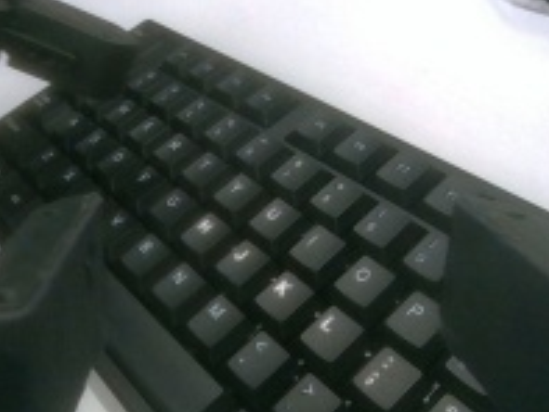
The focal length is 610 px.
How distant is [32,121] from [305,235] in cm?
14.5

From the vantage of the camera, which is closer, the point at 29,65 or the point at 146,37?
the point at 29,65

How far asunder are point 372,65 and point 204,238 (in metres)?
0.130

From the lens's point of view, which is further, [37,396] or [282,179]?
[282,179]

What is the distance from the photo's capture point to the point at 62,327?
73 mm

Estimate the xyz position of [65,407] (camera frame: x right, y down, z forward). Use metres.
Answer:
(-0.027, 0.026, 0.075)

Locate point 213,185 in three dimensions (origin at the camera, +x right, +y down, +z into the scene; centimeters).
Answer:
(-2.2, -0.7, 21.5)

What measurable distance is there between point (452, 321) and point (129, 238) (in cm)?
13.2

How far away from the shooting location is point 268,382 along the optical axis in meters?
0.162

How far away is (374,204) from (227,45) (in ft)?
0.494

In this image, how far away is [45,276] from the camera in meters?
0.069

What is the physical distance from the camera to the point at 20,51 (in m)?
0.188

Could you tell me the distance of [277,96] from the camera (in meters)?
0.238

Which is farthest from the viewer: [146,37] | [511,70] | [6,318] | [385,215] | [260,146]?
[146,37]

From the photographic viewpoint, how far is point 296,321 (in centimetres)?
17.4

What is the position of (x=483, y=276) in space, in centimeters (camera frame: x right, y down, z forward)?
(3.0, 1.0, 9.0)

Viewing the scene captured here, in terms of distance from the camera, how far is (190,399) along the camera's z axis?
163mm

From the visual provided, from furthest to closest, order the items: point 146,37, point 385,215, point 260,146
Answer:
point 146,37
point 260,146
point 385,215

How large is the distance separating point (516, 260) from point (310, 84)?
0.674 feet

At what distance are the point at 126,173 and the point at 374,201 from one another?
0.093 meters

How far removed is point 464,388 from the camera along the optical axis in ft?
0.505

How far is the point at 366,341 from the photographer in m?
0.167

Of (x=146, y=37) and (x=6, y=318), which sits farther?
(x=146, y=37)
